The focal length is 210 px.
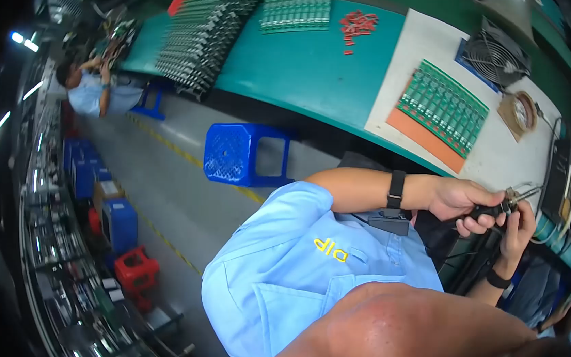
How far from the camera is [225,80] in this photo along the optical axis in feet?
1.578

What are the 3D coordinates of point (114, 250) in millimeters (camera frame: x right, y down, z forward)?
(-1884, 773, 1613)

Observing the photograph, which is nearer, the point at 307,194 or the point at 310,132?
the point at 307,194

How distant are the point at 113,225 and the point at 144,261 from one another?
0.495 m

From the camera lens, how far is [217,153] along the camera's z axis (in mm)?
884

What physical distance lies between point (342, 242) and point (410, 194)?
144 mm

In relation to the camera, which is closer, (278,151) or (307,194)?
(307,194)

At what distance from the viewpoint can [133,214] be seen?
6.065 ft

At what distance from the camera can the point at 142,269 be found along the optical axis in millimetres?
1579

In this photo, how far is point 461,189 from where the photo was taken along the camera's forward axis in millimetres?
219

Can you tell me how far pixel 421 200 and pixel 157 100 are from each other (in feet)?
6.494

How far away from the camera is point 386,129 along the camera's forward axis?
0.337m

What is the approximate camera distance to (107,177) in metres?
1.755

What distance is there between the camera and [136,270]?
4.970 ft

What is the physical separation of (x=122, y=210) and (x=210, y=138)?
5.907ft

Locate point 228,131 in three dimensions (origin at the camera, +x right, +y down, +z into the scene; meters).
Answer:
(-0.246, -0.201, 0.856)

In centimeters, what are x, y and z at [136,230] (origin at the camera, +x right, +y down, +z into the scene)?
(-167.8, 57.7, 185.3)

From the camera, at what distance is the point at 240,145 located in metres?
0.850

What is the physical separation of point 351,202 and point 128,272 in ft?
6.959

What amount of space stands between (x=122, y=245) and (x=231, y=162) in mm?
1914
